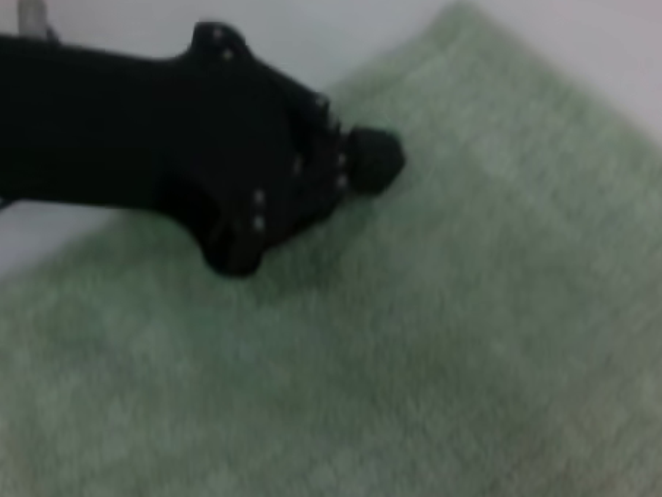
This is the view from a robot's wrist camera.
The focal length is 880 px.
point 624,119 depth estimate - 338 mm
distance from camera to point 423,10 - 372 mm
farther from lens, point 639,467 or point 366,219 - point 366,219
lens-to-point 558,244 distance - 311 mm
